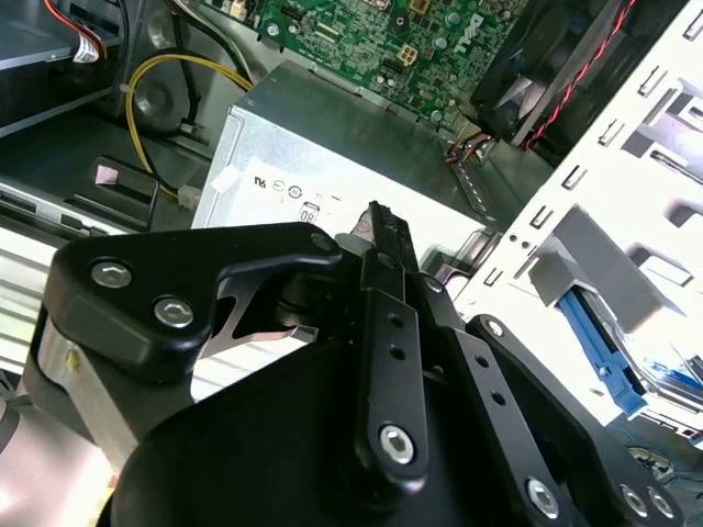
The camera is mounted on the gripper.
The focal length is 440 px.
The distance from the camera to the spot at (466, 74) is 30.8 cm.
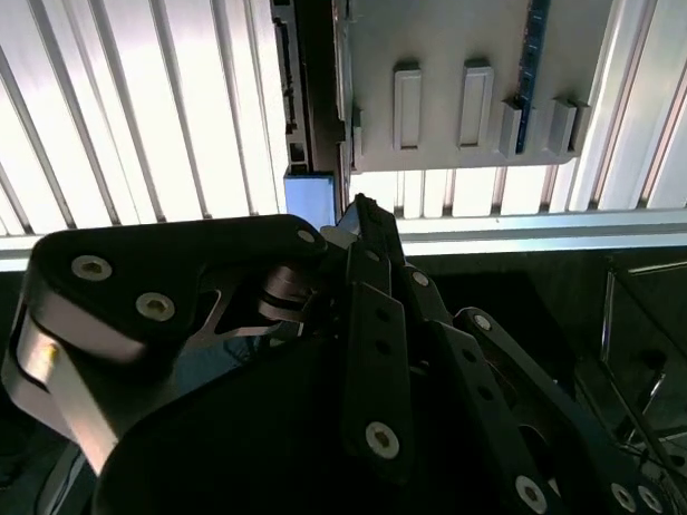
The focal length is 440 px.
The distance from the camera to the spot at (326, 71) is 16.2 cm.
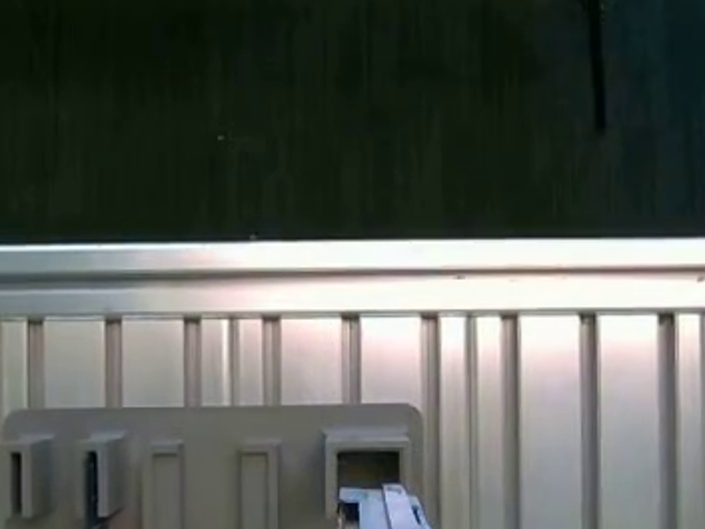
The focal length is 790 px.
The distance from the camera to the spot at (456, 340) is 39.6 cm.
